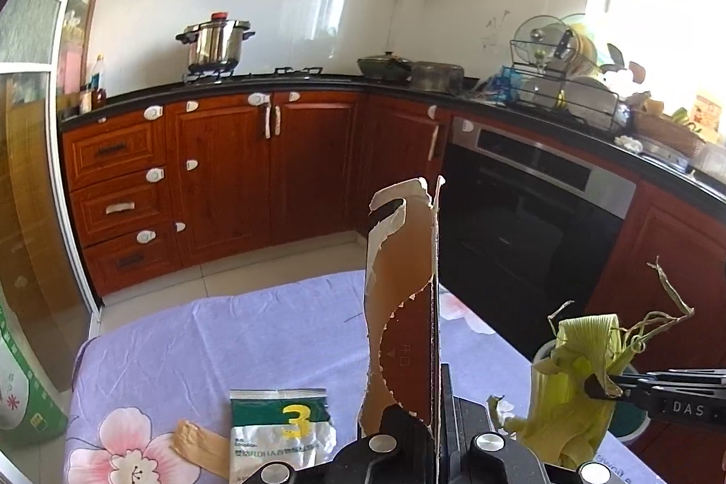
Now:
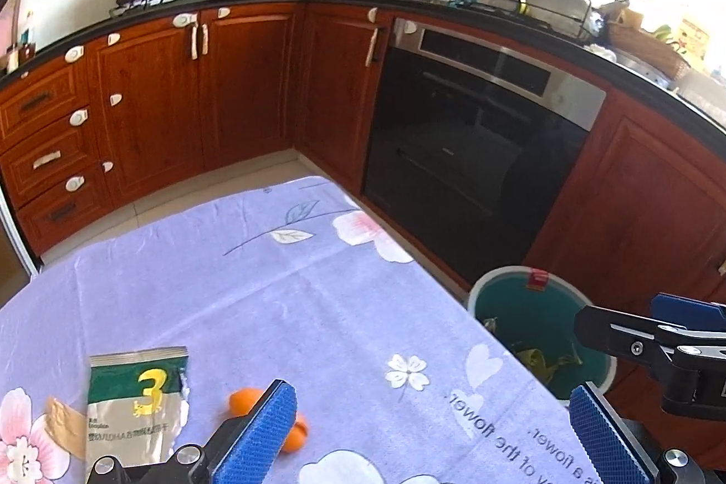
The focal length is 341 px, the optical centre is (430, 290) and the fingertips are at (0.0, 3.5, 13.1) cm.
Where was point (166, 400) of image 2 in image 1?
[315, 427]
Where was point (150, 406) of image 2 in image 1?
[298, 431]
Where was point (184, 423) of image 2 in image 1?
[334, 444]
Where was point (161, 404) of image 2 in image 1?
[310, 430]
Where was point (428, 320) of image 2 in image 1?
[512, 376]
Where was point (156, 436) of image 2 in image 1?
[308, 453]
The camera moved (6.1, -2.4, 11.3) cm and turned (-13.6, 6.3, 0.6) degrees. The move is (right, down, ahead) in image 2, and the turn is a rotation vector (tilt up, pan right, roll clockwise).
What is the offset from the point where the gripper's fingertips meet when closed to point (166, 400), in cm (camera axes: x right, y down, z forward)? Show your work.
Match in image 1: (315, 427)
Lens distortion: too large to triangulate
Depth ≈ 19.7 cm
Right of the camera ≈ -20.6 cm
Down from the camera ≈ 8.6 cm
From the fingertips = (right, down, depth) - fingertips = (-20.6, 8.6, 19.7) - (0.0, 3.5, 13.1) = (-20.6, 5.1, 6.6) cm
Would the fingertips close on that exact spot? no
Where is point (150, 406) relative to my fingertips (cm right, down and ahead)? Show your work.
Match in image 1: (298, 431)
Lens distortion: too large to triangulate
Depth ≈ 18.8 cm
Right of the camera ≈ -21.9 cm
Down from the camera ≈ 9.0 cm
From the fingertips = (right, down, depth) - fingertips = (-21.9, 9.0, 18.8) - (0.0, 3.5, 13.1) = (-21.9, 5.5, 5.7) cm
Would the fingertips close on that exact spot? no
